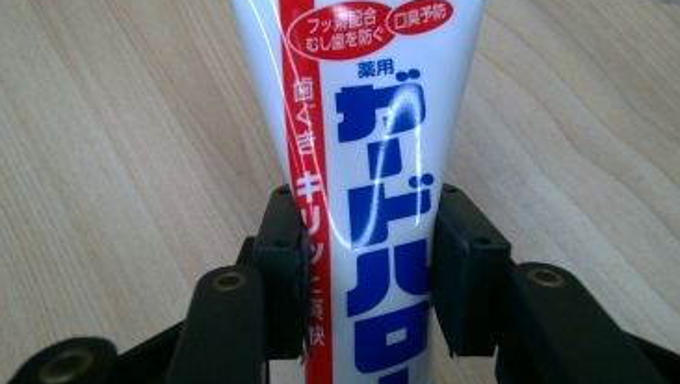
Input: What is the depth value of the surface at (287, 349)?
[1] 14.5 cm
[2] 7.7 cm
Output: 2
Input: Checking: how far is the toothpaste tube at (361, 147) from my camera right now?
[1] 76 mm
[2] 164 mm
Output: 1
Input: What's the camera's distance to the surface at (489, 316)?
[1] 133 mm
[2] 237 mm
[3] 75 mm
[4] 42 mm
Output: 3
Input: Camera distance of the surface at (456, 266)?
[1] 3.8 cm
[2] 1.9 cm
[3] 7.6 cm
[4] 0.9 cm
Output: 3
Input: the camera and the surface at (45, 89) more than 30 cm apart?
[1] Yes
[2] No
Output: 2
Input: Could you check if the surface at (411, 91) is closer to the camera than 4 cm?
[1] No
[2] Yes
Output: 1
